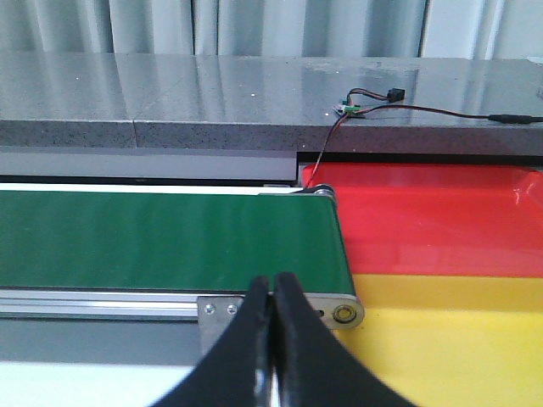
you're the gripper. is the red tray near (439, 220) less than 100cm from your fingertips?
(A) No (B) Yes
(B) Yes
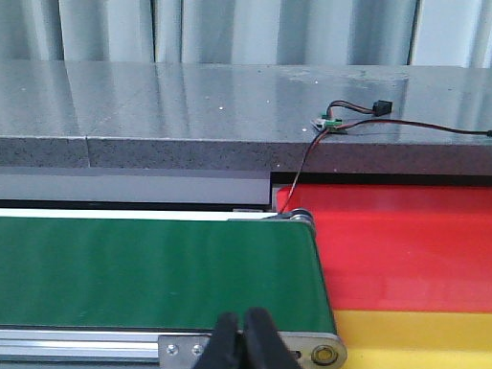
you're the gripper. is the red tray near (408, 248) less than 18cm from your fingertips?
(A) No (B) Yes
(A) No
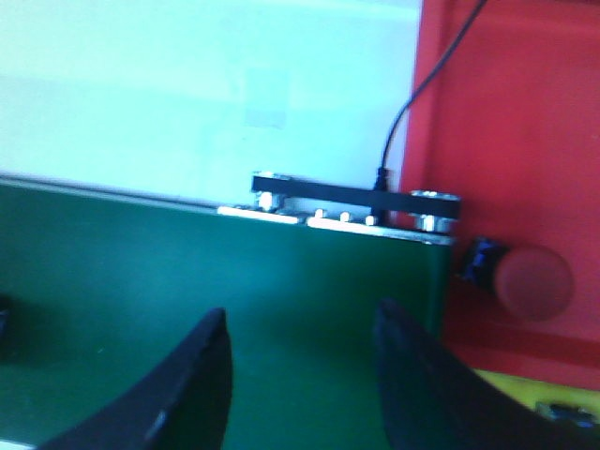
you're the gripper. is the red tray near (504, 128) less than 10cm from your fingertips?
(A) Yes (B) No
(B) No
